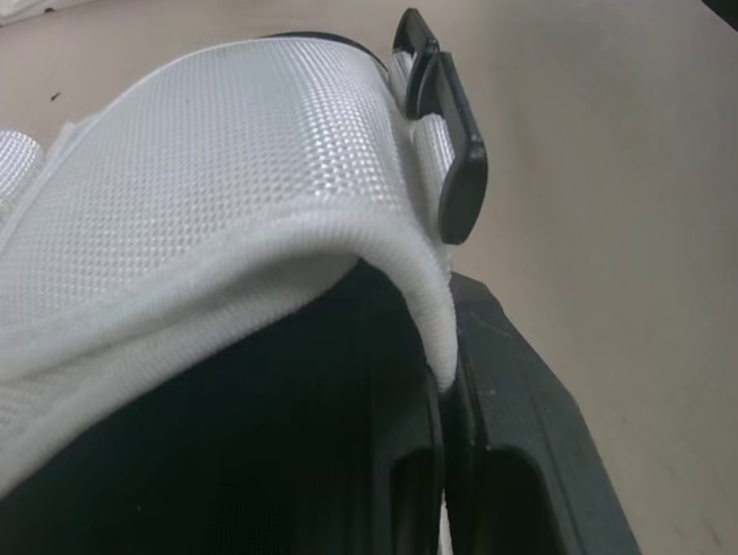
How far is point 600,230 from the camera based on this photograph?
152 mm

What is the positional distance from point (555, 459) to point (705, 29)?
23.9 cm

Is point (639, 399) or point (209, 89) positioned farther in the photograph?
point (639, 399)

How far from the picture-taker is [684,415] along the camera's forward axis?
4.52 inches

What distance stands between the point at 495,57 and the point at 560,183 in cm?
8.3

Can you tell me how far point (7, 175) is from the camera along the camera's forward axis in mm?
113

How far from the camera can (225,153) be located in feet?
0.225

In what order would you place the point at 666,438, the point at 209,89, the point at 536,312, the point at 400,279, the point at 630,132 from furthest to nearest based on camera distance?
1. the point at 630,132
2. the point at 536,312
3. the point at 666,438
4. the point at 209,89
5. the point at 400,279

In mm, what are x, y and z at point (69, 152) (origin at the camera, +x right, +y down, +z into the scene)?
(-59, -25, 102)

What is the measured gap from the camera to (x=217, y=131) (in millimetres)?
75

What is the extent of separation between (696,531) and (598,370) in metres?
0.037

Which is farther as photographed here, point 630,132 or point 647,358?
point 630,132

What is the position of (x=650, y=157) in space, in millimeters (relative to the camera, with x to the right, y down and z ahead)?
(94, -40, 169)

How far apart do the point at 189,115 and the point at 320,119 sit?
0.026 metres

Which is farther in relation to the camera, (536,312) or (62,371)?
(536,312)

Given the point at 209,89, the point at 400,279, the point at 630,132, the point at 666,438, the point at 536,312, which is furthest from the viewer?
the point at 630,132

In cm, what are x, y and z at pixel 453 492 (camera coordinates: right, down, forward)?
(1.0, 2.6, 6.2)

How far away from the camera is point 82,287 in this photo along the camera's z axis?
63 millimetres

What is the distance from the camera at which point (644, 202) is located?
6.17 inches

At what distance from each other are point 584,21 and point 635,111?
0.073 metres

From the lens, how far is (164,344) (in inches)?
2.30

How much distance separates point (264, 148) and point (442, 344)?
33 mm

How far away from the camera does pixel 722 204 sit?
0.153 meters
